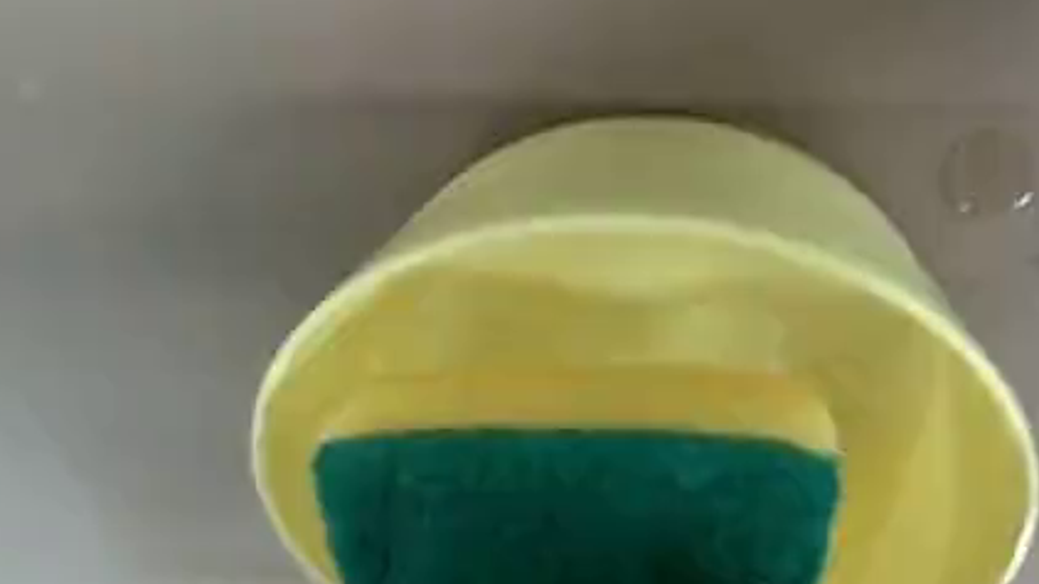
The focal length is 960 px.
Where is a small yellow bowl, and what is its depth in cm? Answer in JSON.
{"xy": [897, 400], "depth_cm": 16.5}
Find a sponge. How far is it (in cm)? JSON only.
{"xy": [579, 575], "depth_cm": 11.2}
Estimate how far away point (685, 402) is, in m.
0.112
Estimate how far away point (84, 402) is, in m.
0.204
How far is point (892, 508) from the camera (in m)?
0.168
